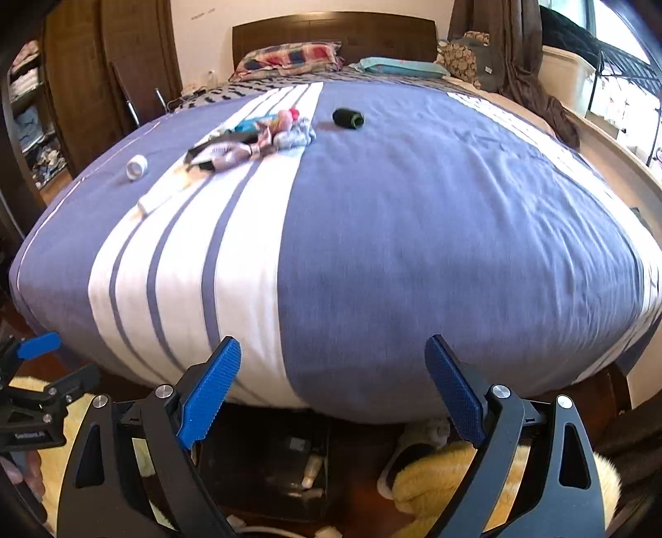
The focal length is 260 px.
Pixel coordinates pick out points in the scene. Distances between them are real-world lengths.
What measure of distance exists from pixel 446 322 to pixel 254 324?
11.7 cm

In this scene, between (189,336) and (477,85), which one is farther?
(477,85)

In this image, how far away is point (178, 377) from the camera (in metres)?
0.191

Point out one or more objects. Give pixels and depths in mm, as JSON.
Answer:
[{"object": "white roll", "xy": [137, 168], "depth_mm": 273}, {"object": "dark bin", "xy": [269, 464], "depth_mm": 422}, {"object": "dark green spool", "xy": [347, 118], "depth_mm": 299}]

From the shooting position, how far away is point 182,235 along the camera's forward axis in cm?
17.2

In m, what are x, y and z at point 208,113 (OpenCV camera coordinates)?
(-0.349, -0.454, 0.562)

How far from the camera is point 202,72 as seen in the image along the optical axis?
1378 millimetres

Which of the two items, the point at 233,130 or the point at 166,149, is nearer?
the point at 233,130

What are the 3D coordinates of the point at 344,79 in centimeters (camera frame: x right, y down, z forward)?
(5.5, -80.1, 83.6)

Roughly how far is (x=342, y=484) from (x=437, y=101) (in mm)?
961

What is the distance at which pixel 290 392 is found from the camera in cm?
17.0

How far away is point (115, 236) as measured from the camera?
0.188 metres

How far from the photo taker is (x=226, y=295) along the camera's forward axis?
0.490 ft

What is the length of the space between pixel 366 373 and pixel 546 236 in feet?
0.616

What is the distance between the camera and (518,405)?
54 mm

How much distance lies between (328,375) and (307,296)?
5.3 centimetres

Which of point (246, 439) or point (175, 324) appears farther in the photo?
point (246, 439)

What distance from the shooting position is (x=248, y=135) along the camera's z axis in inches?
10.80
